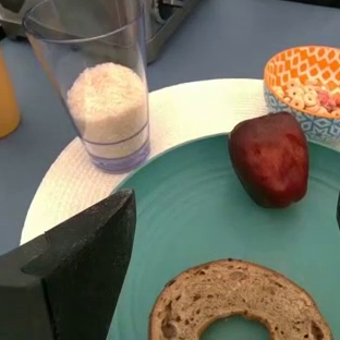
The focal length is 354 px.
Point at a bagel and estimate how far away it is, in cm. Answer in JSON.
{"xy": [237, 302], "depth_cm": 22.5}
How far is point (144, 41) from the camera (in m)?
0.28
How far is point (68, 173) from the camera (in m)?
0.34
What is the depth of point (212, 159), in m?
0.32
